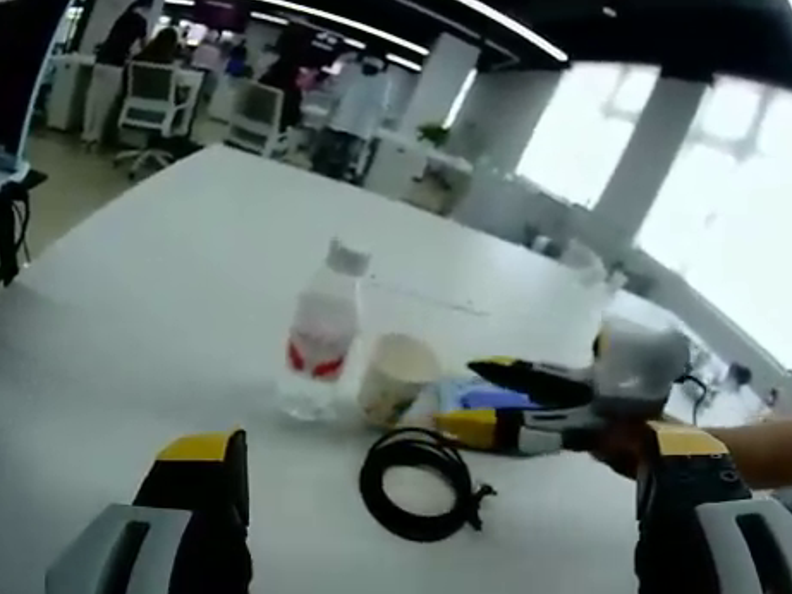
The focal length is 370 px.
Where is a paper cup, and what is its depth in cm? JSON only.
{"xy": [404, 364], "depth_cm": 33.1}
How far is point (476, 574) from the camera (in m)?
0.229
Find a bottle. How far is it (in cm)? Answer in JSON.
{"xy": [323, 327], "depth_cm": 26.8}
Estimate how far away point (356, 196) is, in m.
1.012
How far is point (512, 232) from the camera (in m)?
2.567
